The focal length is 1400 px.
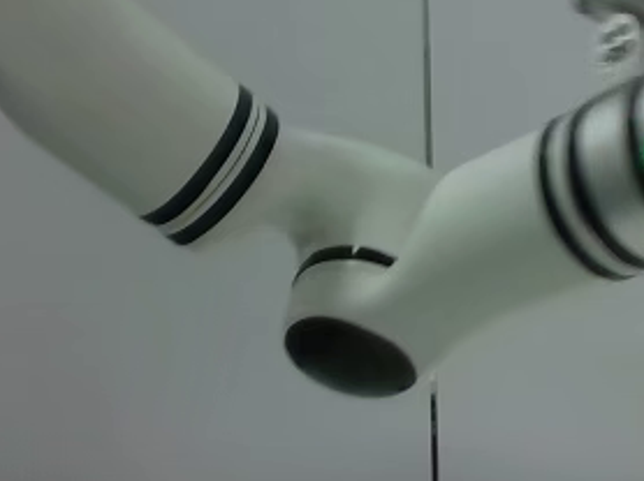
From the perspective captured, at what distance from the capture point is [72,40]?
0.463 metres

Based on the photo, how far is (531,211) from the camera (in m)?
0.453

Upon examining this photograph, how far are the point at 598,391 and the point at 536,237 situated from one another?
0.419m

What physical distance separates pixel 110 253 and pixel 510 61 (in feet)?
0.856

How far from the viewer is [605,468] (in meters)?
0.858

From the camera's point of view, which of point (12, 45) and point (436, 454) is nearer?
point (12, 45)

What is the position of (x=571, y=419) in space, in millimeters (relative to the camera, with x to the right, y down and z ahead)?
(153, 111, 855)

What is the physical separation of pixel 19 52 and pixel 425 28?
39.0 cm

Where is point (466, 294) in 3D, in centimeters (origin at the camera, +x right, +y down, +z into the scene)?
(4.9, 1.9, 47.7)

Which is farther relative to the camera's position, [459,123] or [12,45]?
[459,123]

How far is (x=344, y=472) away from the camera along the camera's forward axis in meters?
0.855

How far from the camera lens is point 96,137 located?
47.9 centimetres

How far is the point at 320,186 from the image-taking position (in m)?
0.505

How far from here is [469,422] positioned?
2.807ft

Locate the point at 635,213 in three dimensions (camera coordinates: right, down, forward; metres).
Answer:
(0.098, -0.008, 0.434)

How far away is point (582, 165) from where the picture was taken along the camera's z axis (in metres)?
0.439

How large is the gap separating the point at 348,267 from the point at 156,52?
10.0 centimetres

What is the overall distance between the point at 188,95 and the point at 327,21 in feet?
1.106

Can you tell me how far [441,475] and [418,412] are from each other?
43mm

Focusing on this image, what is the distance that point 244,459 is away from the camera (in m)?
0.851
